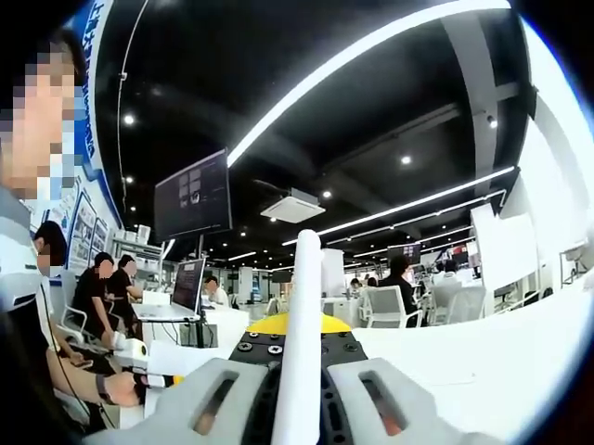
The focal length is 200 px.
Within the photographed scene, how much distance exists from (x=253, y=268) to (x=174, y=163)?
11.884ft

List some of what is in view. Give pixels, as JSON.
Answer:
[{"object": "white table", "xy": [483, 362]}]

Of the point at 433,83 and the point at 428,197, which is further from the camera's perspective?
the point at 428,197

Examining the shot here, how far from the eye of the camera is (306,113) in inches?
86.15

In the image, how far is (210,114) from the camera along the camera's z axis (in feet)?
6.710

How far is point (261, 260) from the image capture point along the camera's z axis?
17.824ft

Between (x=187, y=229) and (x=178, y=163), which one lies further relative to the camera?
(x=178, y=163)

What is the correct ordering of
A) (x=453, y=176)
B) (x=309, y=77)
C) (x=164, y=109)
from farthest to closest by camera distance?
(x=453, y=176) > (x=164, y=109) > (x=309, y=77)

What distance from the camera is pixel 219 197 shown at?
766 millimetres

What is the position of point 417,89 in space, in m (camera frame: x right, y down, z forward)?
(1.457, -1.654, 1.608)

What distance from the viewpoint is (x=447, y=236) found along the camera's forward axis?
4.916 meters

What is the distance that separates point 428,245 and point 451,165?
3.323m

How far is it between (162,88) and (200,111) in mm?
652

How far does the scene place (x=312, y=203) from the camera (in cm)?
359.7

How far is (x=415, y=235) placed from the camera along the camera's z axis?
5430 mm

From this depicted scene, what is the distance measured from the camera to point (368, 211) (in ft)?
14.692

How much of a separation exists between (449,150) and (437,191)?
1.373 metres

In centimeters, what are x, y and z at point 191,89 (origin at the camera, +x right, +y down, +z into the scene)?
(-125.3, -161.1, 164.5)
